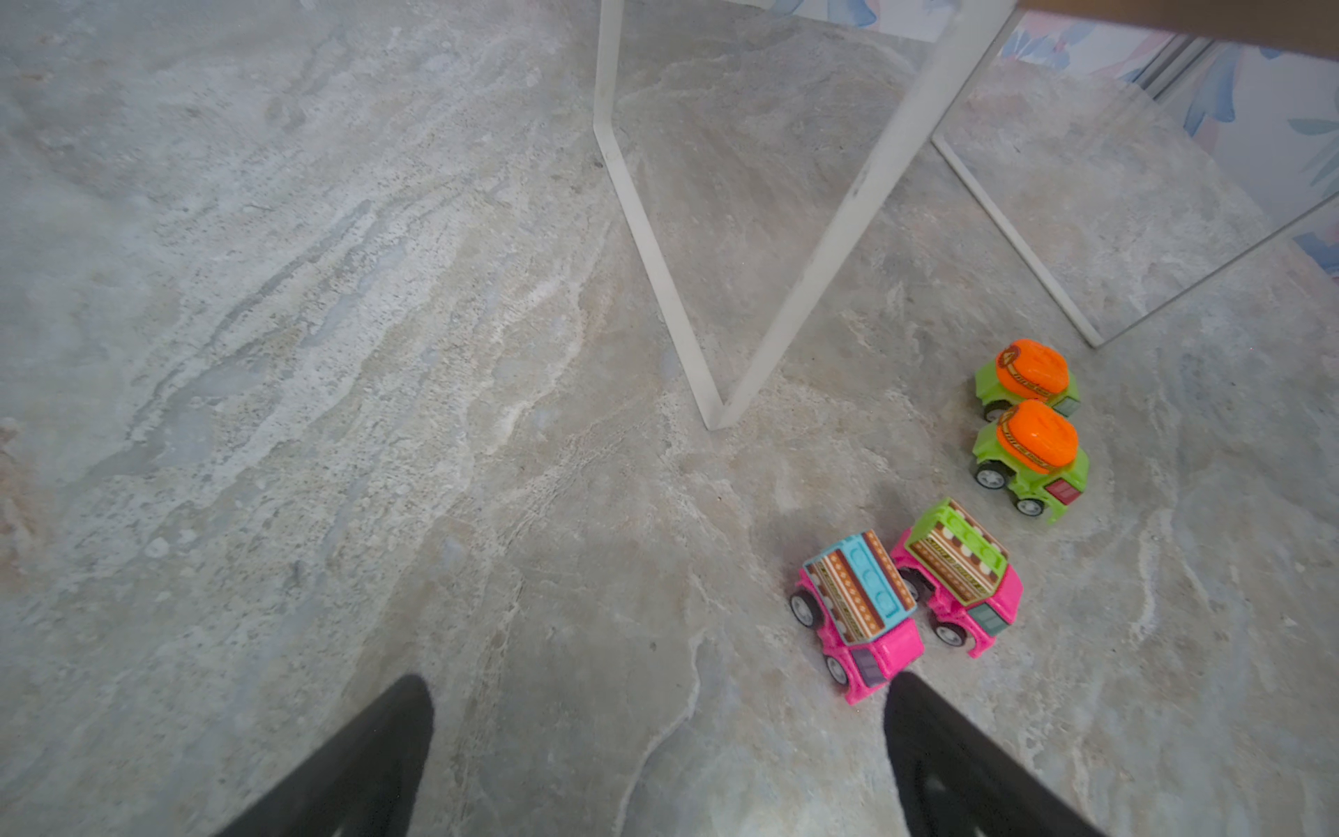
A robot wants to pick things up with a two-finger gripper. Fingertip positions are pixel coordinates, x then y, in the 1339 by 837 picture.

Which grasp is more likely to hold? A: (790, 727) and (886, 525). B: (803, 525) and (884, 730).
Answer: B

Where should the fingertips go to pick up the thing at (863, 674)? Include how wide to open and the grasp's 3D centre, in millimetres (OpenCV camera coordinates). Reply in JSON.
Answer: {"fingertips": [[779, 507], [918, 738]], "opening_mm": 88, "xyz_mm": [71, 67, 181]}

